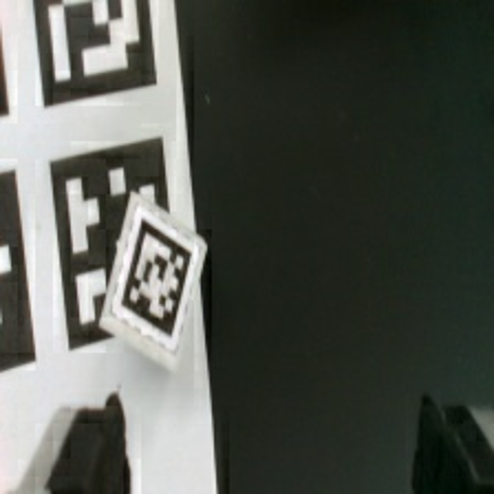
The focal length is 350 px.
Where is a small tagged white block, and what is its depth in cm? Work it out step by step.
Location: (157, 270)
Endpoints: (113, 270), (192, 290)
Size in pixels = √((192 − 113)² + (290 − 270)²) = 81 px
Physical size ≈ 2.9 cm
Depth = focal length × physical size ÷ size in pixels = 350 × 2.9 ÷ 81 = 12.5 cm
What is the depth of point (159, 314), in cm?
13.2
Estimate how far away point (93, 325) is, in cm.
15.6
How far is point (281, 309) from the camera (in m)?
0.171
